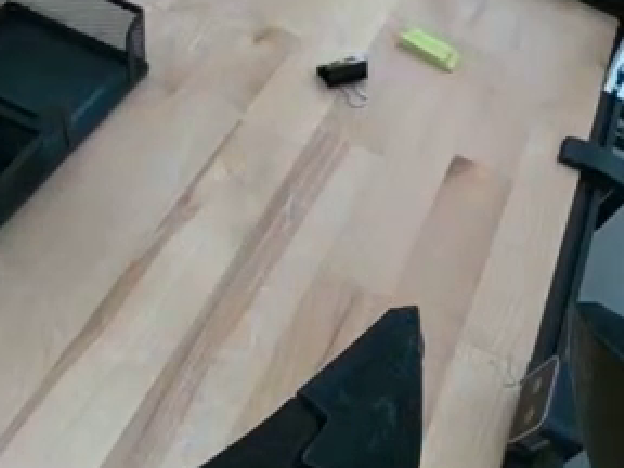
[request] Judging by depth only, is point [137, 395] nearer to the viewer than point [590, 85]?
[reply] Yes
[request] Is the camera more than 26 cm away from the black binder clip at pixel [345, 72]?
[reply] Yes
[request] Which one's nearer, point [497, 40] or point [451, 289]?
[reply] Point [451, 289]
[request] So how far away from us is point [295, 239] in this picture (cm)?
[reply] Roughly 43.7 cm
[request] Relative to the camera, is point [460, 315] nearer than point [460, 89]?
[reply] Yes
